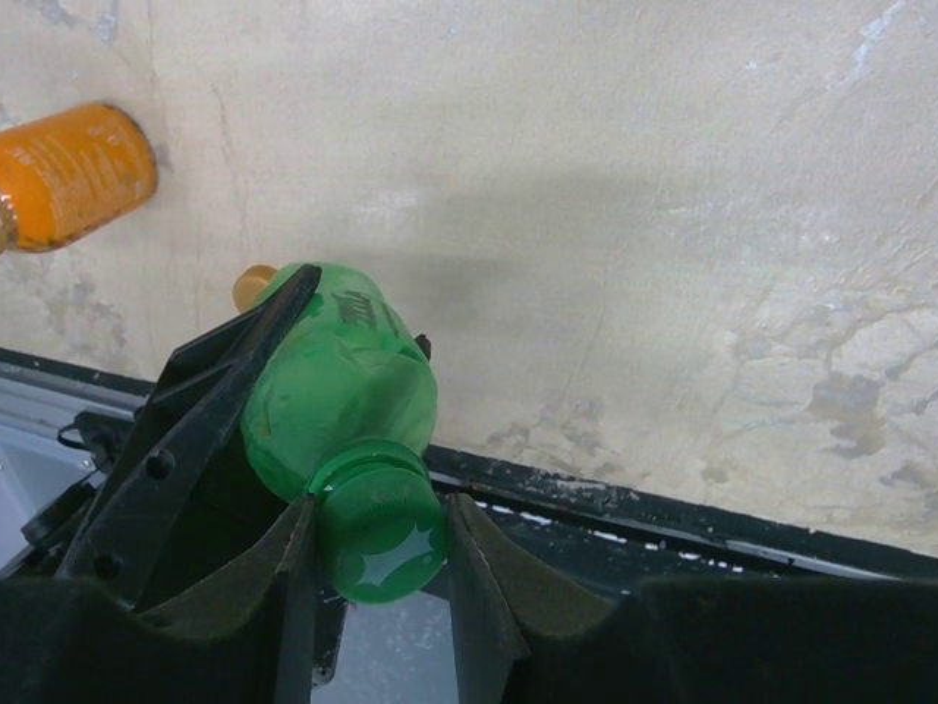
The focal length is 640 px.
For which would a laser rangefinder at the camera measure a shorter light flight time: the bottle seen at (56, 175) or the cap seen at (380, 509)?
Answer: The cap
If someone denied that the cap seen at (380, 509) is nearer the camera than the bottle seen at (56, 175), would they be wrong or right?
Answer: Wrong
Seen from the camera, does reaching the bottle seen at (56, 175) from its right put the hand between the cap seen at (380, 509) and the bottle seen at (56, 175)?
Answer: Yes
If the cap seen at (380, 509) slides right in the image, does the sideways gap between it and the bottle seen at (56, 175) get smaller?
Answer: No
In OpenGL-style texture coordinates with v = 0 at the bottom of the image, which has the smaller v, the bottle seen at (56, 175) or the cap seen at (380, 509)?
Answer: The cap
